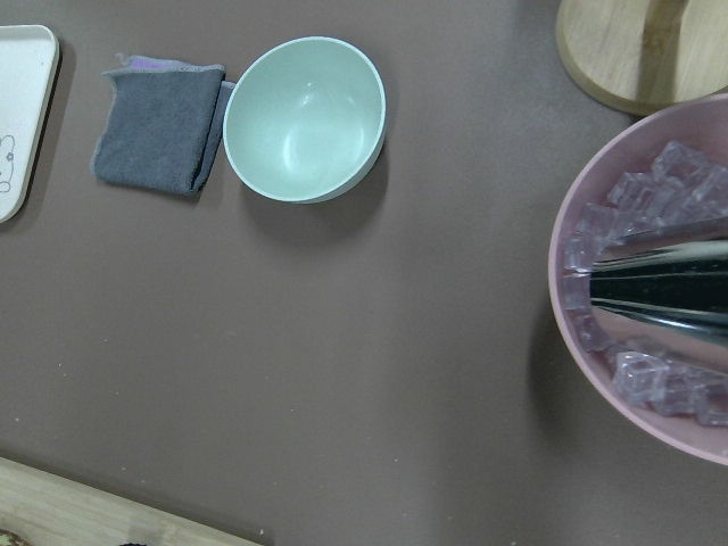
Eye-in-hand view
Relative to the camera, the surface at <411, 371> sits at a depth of 16.0 inches.
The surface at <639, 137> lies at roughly 12.0 inches from the camera.
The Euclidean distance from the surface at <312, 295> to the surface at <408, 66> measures 8.3 inches.
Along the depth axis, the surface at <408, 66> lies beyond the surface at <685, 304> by 6.8 inches.
